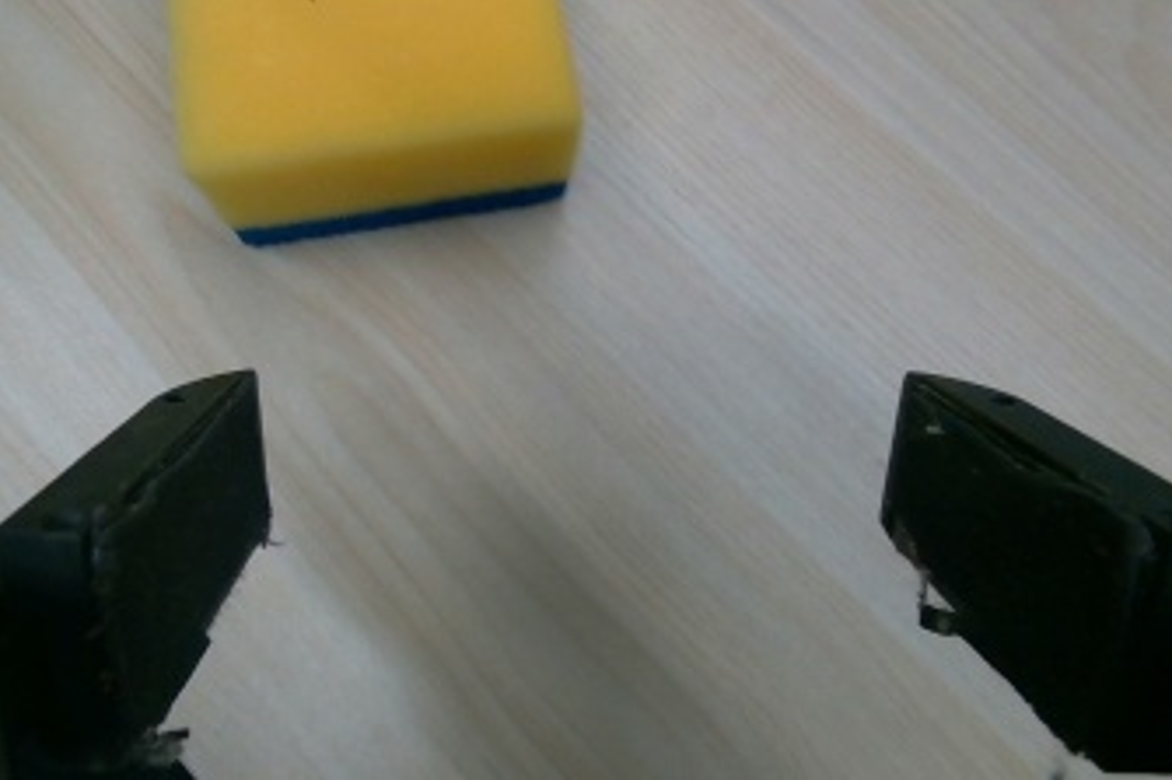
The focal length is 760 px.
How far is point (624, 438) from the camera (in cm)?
15.3
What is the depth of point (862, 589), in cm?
14.7
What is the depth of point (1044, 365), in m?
0.157
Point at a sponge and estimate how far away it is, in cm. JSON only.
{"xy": [369, 71], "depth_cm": 13.2}
